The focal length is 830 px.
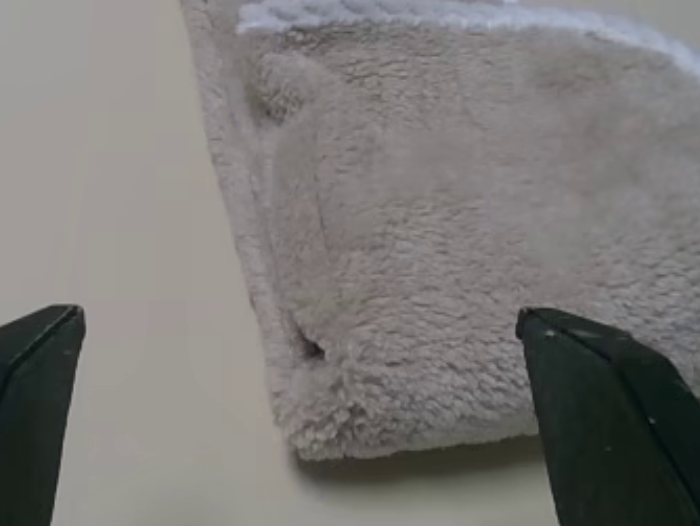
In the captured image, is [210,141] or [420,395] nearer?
[420,395]

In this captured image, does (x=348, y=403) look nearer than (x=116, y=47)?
Yes

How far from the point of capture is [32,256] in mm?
197

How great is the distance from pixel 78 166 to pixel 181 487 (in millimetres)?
95

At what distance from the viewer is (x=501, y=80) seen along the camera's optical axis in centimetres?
21.1

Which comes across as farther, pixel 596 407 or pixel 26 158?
pixel 26 158

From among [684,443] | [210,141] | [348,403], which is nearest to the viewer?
[684,443]

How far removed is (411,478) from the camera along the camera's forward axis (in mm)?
187

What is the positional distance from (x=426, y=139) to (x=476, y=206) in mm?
22

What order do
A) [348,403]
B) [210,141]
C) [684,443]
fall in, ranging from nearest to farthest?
[684,443]
[348,403]
[210,141]

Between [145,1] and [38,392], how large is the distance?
0.199m

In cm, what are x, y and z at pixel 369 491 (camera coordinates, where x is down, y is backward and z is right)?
(5.0, -18.2, 0.4)

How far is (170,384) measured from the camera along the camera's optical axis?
0.186m

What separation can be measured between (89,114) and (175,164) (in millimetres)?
31

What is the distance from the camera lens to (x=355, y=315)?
17.2 centimetres

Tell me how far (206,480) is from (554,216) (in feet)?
0.315

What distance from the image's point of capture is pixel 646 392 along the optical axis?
0.097 metres

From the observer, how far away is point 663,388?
0.324 ft

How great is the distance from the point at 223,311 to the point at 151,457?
0.042 meters

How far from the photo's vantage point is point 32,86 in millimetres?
231

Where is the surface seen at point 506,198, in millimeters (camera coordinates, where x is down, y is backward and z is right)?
(-14, -193, 34)

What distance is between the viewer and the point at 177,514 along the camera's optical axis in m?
0.168

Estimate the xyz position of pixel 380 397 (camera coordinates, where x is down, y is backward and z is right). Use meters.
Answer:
(0.027, -0.165, 0.006)
